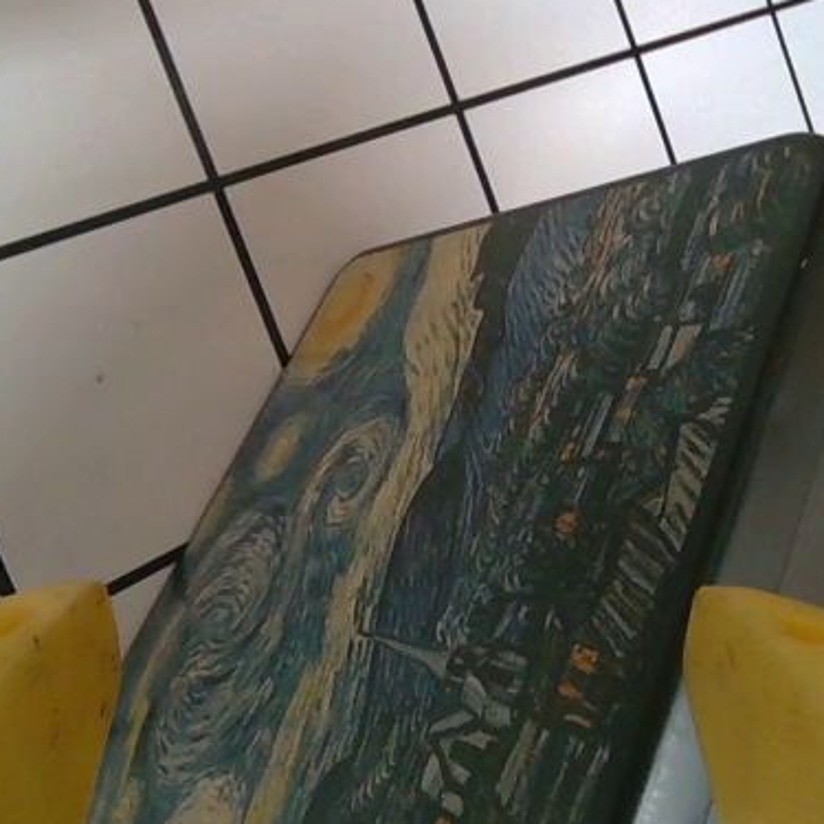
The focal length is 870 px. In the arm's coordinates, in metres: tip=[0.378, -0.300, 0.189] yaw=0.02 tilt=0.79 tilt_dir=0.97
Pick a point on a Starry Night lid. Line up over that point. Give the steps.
Starry Night lid: pixel (416, 629)
Going straight down, the gripper lands at: (79, 512)
Offset right in the picture ≈ 0.031 m
Offset up in the picture ≈ -0.012 m
Picture right, in the arm's axes = (cos(yaw), sin(yaw)) = (cos(0.02), sin(0.02)) = (1.000, 0.020)
Picture up, in the arm's axes = (-sin(yaw), cos(yaw)) = (-0.020, 1.000)
Move = offset right * picture right + offset up * picture up = 0.031 * (1.000, 0.020) + (-0.012) * (-0.020, 1.000) = (0.031, -0.011) m
Goal = tip + move = (0.378, -0.300) + (0.031, -0.011) = (0.409, -0.311) m
Distance to move = sqrt(0.031^2 + (-0.011)^2) = 0.033 m
Lined up before the move (within 0.02 m)? 0.033 >= 0.02, so no
